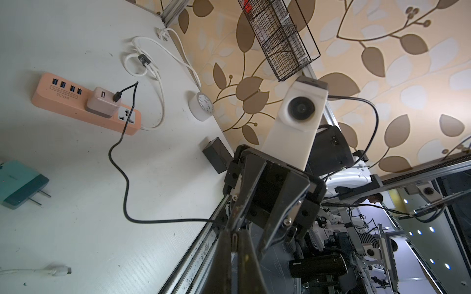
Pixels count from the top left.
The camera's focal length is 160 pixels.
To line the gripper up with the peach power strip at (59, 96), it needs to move 289 mm to the left.
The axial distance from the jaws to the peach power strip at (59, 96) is 215 mm.
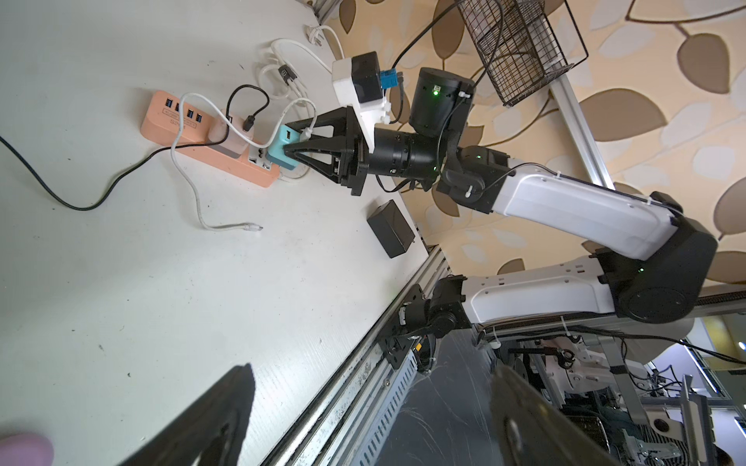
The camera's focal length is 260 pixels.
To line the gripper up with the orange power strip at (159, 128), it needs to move 241 mm to the left.
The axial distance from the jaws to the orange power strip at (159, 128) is 251 mm.
